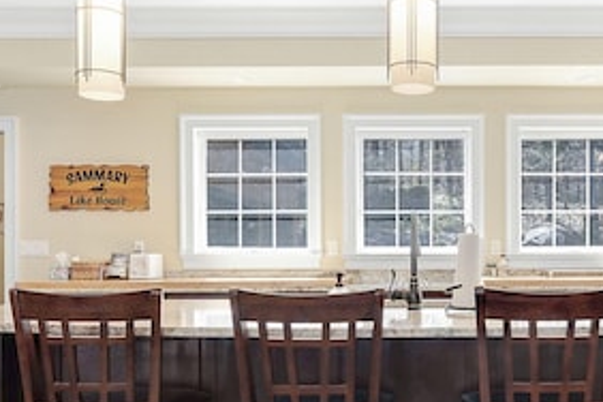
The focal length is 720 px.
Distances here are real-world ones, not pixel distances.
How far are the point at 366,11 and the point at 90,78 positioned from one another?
223cm

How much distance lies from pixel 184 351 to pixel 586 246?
350cm

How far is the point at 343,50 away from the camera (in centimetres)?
464

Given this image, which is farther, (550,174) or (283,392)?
(550,174)

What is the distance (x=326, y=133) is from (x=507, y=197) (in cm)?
142

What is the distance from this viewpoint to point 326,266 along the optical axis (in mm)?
5302

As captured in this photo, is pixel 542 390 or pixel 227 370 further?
pixel 227 370

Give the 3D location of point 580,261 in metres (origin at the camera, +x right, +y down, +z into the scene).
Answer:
(2.04, 0.45, 5.00)

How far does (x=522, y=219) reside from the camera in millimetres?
5147

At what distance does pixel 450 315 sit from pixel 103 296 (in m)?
1.19

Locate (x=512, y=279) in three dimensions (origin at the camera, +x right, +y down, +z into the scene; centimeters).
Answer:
(147, 55, 483)

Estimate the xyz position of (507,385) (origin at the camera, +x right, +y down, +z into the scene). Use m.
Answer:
(0.61, 0.55, 2.03)

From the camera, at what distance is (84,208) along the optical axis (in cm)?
553

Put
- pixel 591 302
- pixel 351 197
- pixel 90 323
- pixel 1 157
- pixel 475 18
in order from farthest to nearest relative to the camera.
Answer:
pixel 1 157
pixel 351 197
pixel 475 18
pixel 90 323
pixel 591 302

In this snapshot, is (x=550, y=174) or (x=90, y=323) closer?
(x=90, y=323)

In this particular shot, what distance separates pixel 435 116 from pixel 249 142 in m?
1.41

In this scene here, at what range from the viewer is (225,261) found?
5429mm

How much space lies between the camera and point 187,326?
2.40 meters

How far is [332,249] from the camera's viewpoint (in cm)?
529

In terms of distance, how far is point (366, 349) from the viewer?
8.48 feet

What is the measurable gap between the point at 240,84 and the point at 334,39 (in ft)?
3.05

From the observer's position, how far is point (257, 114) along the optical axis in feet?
17.8

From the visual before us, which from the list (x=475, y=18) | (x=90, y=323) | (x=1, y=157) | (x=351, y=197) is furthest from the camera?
(x=1, y=157)
